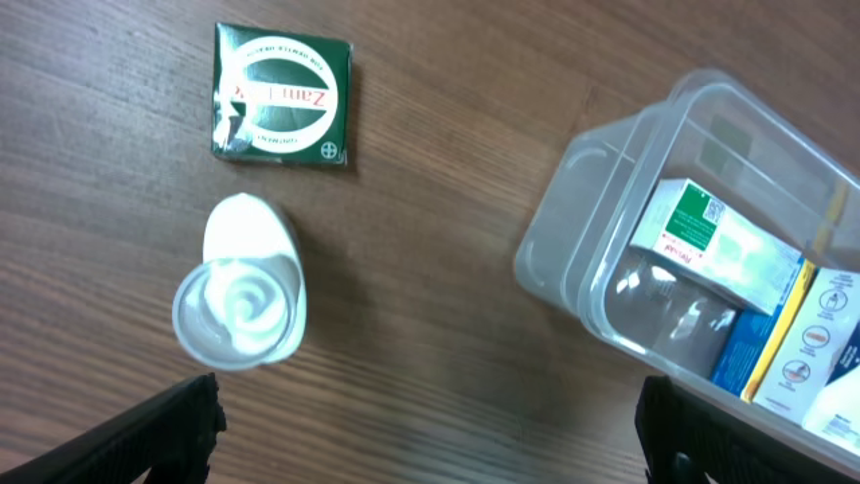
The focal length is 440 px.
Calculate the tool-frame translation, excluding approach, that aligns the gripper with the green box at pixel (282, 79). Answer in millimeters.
71 mm to the left; 50 mm up
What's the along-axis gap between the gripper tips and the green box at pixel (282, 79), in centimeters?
Around 15.3 cm
